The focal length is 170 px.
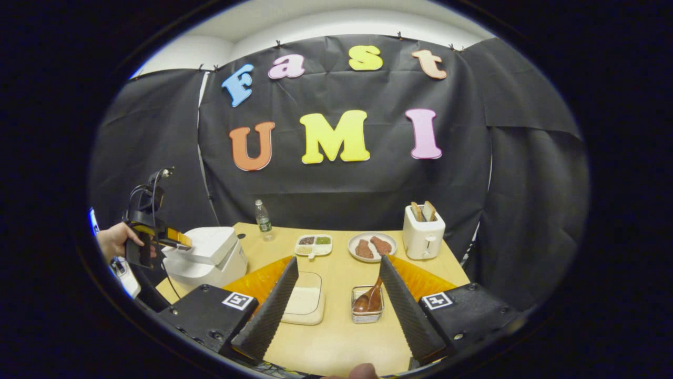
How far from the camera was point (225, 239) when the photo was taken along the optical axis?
42.7cm

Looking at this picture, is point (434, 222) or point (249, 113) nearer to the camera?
point (434, 222)

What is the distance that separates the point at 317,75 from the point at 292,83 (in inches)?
6.29

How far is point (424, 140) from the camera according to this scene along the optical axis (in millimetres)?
766

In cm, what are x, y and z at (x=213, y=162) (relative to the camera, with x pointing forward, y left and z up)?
(88.1, 82.5, 23.3)

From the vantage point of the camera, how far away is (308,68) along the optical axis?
0.744 meters

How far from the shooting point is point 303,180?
90.5cm

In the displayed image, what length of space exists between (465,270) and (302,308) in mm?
1170

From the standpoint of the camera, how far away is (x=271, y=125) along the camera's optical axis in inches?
33.10

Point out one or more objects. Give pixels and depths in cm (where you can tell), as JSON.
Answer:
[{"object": "chopstick holder", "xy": [367, 311], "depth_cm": 28.8}, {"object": "table", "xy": [336, 336]}]

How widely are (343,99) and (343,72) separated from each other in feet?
0.742

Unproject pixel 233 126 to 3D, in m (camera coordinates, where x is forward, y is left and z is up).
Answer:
(0.836, 0.655, 0.477)

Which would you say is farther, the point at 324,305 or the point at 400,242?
the point at 400,242

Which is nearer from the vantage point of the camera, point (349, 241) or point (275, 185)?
point (349, 241)

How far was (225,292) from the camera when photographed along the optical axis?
0.207ft

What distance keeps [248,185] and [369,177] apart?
72.0 cm

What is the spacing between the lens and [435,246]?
1.643ft

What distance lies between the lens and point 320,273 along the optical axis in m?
0.531
